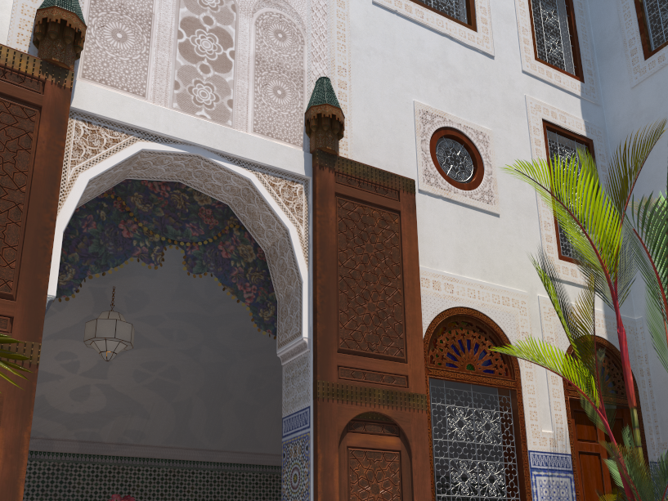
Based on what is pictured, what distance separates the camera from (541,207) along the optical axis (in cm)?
428

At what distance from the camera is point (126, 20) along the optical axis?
3285mm

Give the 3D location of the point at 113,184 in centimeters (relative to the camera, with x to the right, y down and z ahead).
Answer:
(-95, -28, 320)

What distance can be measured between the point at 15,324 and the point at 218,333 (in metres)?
3.02

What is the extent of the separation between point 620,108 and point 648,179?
614mm

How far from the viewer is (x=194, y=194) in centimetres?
343

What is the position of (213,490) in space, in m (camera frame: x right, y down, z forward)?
(-0.86, 1.70, 4.96)

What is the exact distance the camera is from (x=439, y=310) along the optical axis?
3.57m

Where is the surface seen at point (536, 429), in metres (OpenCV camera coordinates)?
(1.05, 0.92, 3.60)

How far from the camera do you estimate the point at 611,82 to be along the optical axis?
5.03 m

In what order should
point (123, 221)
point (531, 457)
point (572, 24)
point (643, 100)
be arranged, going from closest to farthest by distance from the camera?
point (123, 221)
point (531, 457)
point (643, 100)
point (572, 24)

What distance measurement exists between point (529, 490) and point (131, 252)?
221 cm

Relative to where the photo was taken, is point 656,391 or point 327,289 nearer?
point 327,289

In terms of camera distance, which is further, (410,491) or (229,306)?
(229,306)

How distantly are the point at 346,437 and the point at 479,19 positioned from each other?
291cm

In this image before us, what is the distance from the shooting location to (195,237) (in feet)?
11.0

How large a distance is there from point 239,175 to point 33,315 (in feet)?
3.71

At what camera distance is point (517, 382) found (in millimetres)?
3657

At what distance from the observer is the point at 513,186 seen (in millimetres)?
4230

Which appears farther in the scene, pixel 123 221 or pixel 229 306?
pixel 229 306

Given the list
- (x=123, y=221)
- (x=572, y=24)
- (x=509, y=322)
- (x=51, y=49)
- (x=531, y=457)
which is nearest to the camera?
(x=51, y=49)

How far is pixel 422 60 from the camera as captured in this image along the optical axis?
13.9 feet

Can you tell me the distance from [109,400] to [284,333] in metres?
2.15
